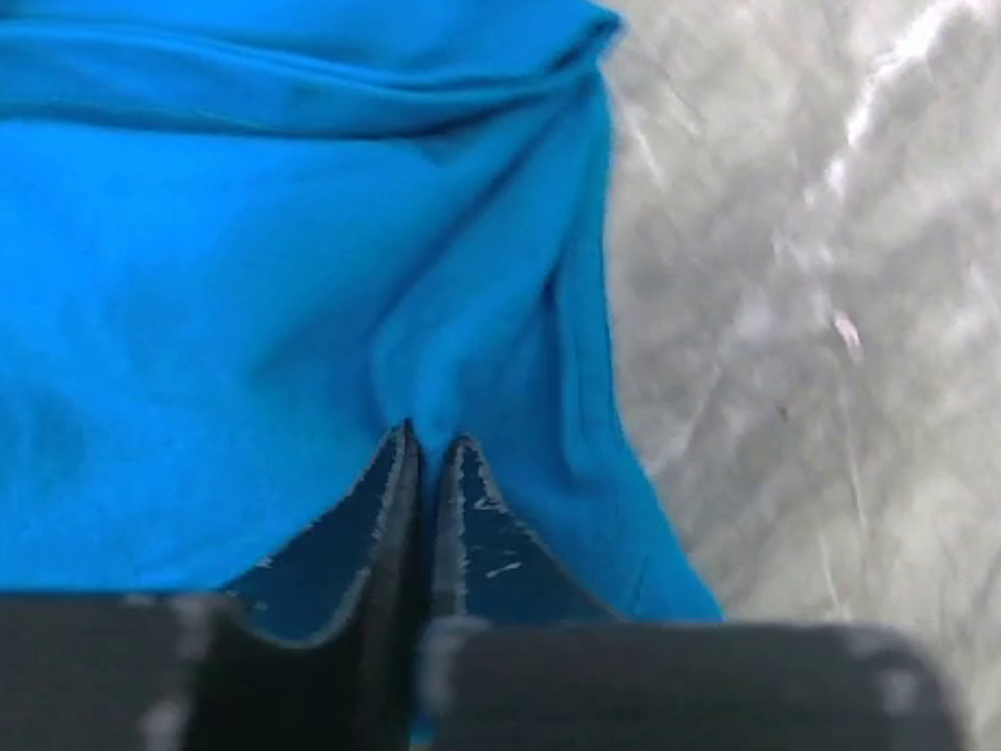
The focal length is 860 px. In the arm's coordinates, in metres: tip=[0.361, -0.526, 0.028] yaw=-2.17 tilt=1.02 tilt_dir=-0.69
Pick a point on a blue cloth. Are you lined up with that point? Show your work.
Blue cloth: pixel (196, 136)
Going straight down, the gripper lands at: (432, 451)
Gap right in the image ~ -0.040 m
Gap up in the image ~ 0.049 m
Image right, in the arm's axes = (cos(yaw), sin(yaw)) = (cos(-2.17), sin(-2.17)) = (-0.564, -0.826)
Image up, in the arm's axes = (-sin(yaw), cos(yaw)) = (0.826, -0.564)
Move = gap right * image right + gap up * image up = -0.040 * (-0.564, -0.826) + 0.049 * (0.826, -0.564) = (0.063, 0.005) m
New position = tip + move = (0.361, -0.526) + (0.063, 0.005) = (0.424, -0.521) m
Distance to move = sqrt(0.063**2 + 0.005**2) = 0.063 m
Lined up (within 0.02 m)? 0.063 >= 0.02, so no
